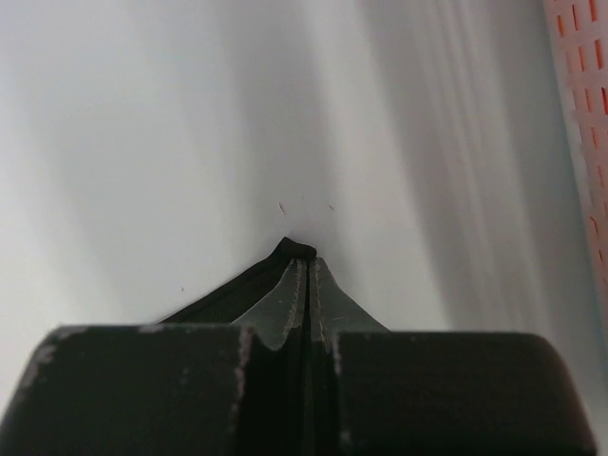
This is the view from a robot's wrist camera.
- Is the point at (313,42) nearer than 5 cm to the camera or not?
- no
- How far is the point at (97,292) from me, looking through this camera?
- about 15.4 cm
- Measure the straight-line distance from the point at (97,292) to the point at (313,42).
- about 13.0 cm
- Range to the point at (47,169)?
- about 14.1 cm
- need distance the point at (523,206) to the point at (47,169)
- about 18.0 cm
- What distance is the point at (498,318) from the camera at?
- about 14.4 cm
